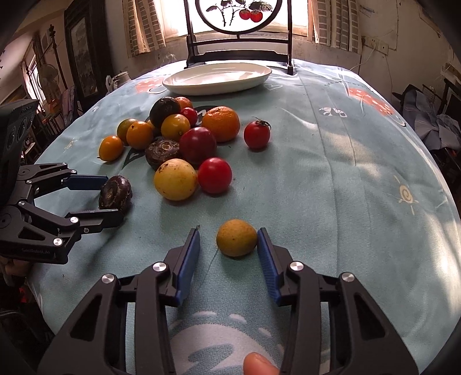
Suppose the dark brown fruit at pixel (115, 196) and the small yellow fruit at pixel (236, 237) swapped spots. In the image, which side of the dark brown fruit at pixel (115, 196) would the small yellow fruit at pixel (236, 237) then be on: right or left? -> left
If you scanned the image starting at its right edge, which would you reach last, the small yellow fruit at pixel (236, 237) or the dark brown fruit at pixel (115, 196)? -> the dark brown fruit
